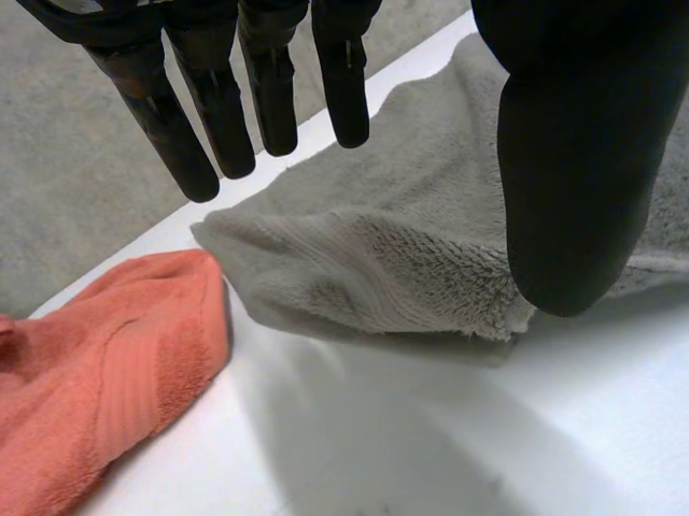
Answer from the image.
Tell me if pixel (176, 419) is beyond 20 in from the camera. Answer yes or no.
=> No.
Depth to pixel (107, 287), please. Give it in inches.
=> 17.6 in.
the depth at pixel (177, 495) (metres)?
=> 0.199 m.
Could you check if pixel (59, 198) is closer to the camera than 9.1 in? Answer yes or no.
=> No.
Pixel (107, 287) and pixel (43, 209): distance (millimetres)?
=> 219 mm.
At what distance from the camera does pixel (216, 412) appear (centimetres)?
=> 23.1 cm.
